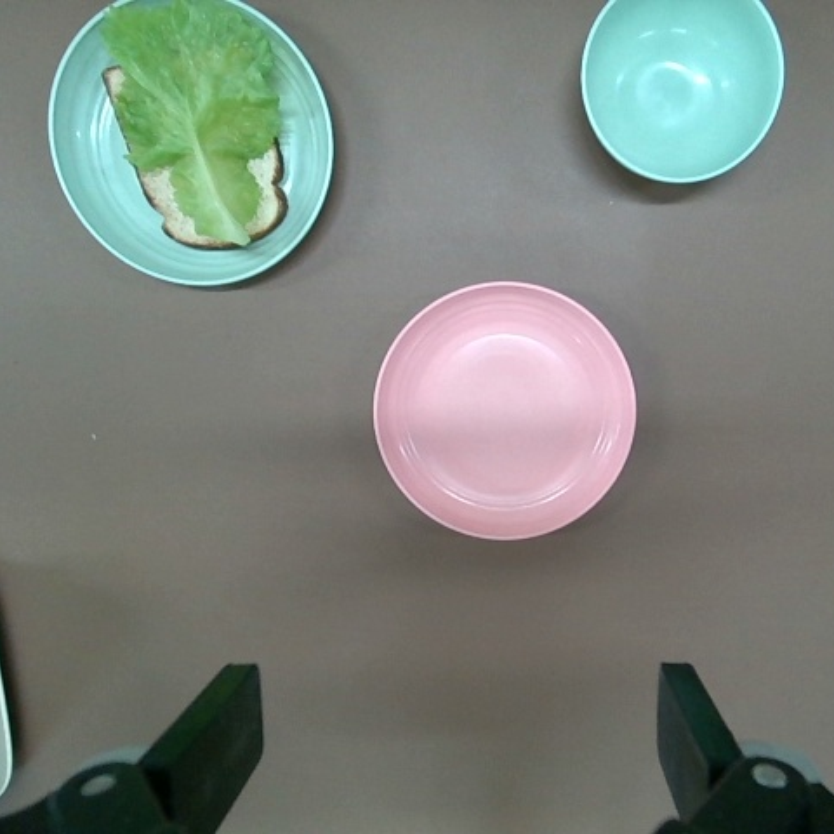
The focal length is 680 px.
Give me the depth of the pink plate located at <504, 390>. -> 52.6 cm
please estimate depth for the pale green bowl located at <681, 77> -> 47.4 cm
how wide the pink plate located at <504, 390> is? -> 19.4 cm
